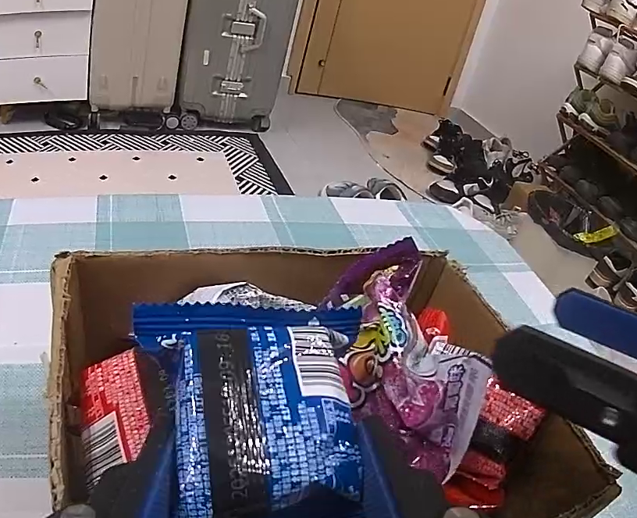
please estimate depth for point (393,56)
105.0 inches

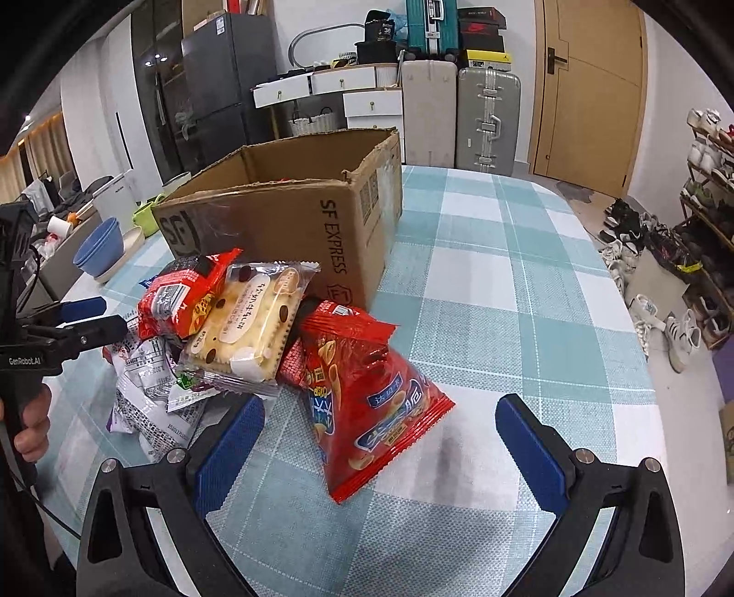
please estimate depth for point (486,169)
61.4 inches

